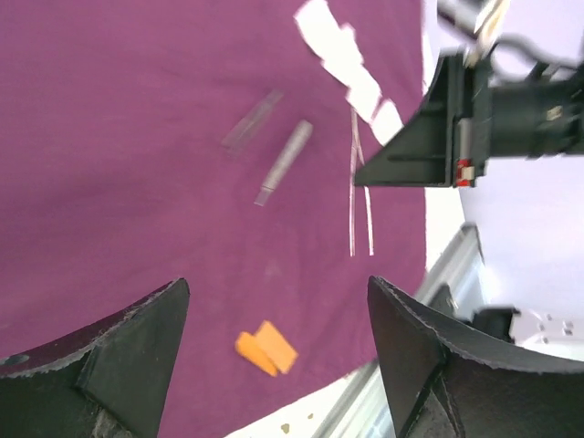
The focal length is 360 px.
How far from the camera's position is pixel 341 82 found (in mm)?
447

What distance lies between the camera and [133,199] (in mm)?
266

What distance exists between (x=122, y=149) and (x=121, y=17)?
0.098 meters

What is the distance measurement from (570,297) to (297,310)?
0.654 metres

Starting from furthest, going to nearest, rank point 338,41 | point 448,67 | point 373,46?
point 373,46
point 338,41
point 448,67

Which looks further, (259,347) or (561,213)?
(561,213)

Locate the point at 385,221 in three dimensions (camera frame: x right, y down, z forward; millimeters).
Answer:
(127, -1, 517)

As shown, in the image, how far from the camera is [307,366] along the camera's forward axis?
39.5 centimetres

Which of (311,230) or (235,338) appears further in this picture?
(311,230)

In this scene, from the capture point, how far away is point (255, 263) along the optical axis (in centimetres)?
34.7

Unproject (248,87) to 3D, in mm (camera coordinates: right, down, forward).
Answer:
(-48, -131, 345)

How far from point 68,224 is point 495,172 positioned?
0.719 meters

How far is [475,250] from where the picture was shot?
780mm

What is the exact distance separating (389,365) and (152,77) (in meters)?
0.269

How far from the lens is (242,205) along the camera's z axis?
0.337 metres

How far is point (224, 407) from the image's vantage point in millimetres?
319

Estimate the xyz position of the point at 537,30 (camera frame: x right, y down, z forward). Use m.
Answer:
(0.379, -0.304, 0.558)

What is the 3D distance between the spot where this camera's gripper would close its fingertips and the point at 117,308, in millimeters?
169

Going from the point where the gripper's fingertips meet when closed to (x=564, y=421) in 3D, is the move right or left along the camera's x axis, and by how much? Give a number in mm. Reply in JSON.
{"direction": "right", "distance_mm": 44}

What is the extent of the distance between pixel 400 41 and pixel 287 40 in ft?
0.846

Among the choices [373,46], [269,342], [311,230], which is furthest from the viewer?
[373,46]

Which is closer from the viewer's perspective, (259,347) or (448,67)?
(448,67)

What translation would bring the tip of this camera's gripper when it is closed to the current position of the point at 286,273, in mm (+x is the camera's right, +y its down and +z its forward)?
(-4, 30, 227)

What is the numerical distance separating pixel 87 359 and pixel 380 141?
19.25 inches

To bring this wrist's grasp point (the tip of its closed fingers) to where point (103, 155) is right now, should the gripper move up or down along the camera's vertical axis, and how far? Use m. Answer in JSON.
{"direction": "up", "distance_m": 0.072}

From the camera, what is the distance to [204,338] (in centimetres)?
30.7

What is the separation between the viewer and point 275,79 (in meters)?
0.368
